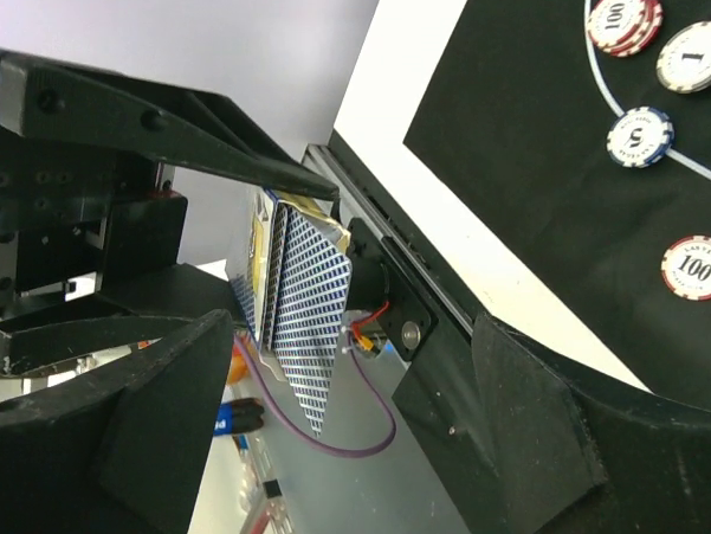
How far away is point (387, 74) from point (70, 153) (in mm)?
468

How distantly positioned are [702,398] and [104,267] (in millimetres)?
346

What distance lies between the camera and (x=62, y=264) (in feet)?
0.673

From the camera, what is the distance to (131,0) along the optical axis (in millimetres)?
527

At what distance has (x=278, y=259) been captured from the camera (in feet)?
0.582

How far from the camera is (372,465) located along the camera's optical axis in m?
0.578

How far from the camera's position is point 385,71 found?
0.575 metres

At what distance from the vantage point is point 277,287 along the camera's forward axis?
0.588 feet

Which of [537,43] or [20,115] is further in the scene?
[537,43]

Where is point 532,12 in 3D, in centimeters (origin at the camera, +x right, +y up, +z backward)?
(15.3, 21.9, -39.4)

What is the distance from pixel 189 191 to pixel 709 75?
2.095ft

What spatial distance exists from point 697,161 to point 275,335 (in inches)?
11.17

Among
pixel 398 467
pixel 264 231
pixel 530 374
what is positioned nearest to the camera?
pixel 530 374

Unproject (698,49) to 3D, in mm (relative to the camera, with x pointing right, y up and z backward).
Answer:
(207, 131, -273)

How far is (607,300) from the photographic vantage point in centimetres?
33.5

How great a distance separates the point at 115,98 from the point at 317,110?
582 millimetres

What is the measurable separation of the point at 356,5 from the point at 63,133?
0.583m

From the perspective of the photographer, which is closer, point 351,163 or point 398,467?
point 398,467

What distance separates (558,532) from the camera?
3.34 inches

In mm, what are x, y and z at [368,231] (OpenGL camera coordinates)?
(17, 45, -589)

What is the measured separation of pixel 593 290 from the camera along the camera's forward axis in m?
0.344

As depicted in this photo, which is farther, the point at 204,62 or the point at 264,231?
the point at 204,62

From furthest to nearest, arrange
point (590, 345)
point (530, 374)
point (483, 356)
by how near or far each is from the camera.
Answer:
1. point (590, 345)
2. point (483, 356)
3. point (530, 374)
